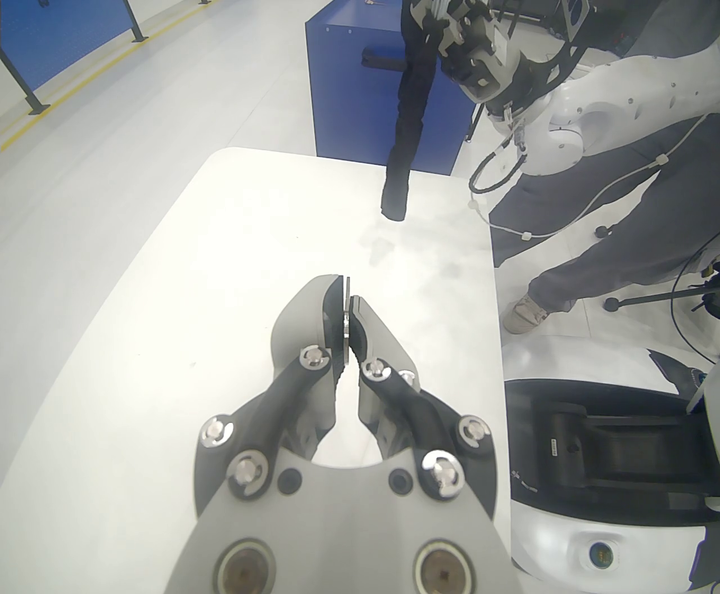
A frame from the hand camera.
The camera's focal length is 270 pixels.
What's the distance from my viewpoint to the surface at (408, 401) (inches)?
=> 3.1 in.
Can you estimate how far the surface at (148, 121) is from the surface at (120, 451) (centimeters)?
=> 229.4 cm.
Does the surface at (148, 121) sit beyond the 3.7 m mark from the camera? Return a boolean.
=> False
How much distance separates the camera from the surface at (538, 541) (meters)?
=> 0.514 m.
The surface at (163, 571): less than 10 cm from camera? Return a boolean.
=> False
